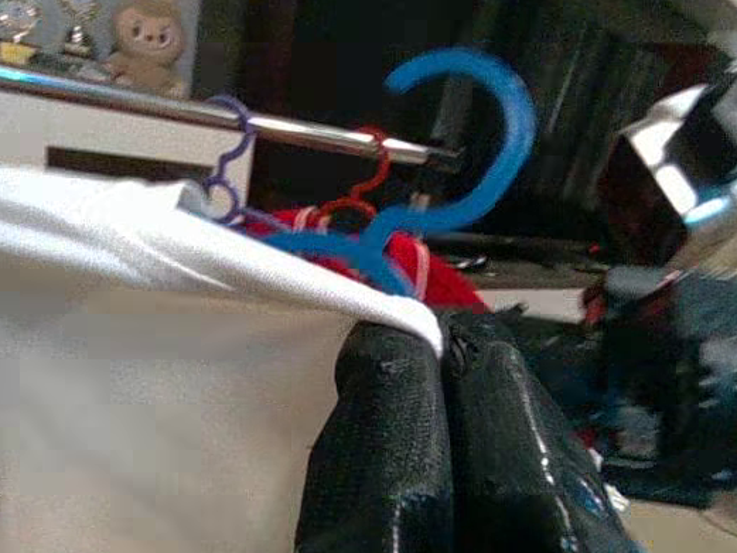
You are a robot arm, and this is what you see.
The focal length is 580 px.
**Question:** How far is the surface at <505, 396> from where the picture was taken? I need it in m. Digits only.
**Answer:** 0.069

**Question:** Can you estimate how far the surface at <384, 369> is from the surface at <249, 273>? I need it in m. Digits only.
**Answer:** 0.027

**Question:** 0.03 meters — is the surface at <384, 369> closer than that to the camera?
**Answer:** no

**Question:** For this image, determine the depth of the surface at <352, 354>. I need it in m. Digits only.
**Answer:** 0.076

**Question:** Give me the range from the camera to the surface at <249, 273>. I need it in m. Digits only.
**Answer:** 0.084

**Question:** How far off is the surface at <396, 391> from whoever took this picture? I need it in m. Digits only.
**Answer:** 0.067

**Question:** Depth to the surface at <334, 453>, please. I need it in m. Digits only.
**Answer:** 0.063

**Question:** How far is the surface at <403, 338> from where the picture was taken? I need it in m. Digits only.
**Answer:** 0.078

